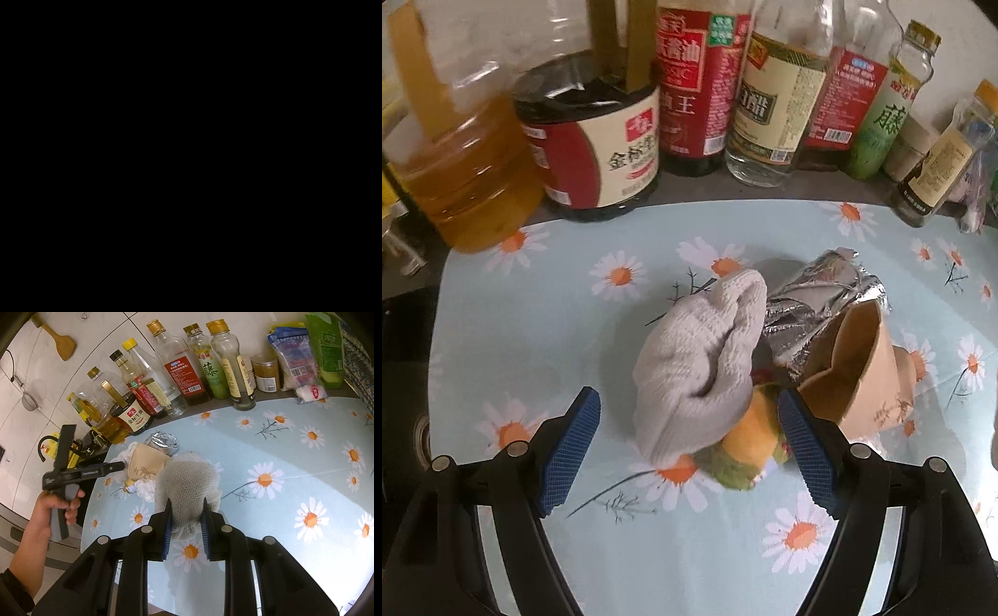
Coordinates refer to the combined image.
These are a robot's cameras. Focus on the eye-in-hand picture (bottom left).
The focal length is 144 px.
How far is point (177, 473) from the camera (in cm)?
11.5
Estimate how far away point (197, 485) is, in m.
0.11
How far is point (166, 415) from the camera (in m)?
0.41
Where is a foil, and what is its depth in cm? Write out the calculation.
Position in the image: (163, 440)
Opposite edges: (150, 435), (179, 449)
Apparent span = √((179 - 150)² + (449 - 435)²) = 32 px
Real span ≈ 6.7 cm
Distance = focal length · real span / apparent span = 144 · 6.7 / 32 = 30.2 cm
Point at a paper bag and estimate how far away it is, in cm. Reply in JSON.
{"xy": [145, 464], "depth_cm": 24.4}
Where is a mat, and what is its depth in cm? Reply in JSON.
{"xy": [291, 457], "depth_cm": 18.8}
